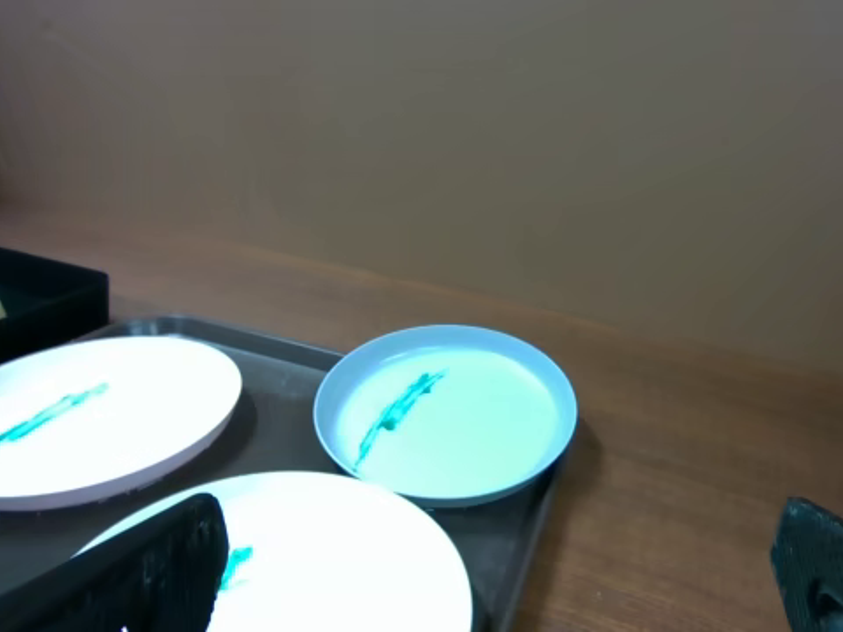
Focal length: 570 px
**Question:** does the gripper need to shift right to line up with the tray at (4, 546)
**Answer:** no

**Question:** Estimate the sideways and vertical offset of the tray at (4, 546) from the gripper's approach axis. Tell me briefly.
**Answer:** Move the gripper 26.1cm to the left and 16.3cm down.

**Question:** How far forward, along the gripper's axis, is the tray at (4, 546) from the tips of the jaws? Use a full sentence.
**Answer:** The approach-axis offset between the TCP and the tray at (4, 546) is 14.5cm.

